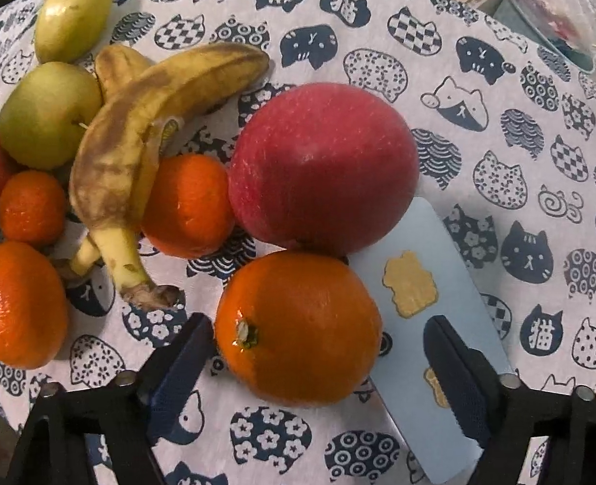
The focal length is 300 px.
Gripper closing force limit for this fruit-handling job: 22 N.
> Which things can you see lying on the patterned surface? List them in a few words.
Bananas, oranges, red and green fruit, light blue flat object
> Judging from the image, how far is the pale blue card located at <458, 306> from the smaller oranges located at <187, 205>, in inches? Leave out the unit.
5.4
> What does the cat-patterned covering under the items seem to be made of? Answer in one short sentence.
It seems to be made of fabric.
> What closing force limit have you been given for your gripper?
22 N
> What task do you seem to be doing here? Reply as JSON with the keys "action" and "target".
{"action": "grasp", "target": "orange"}
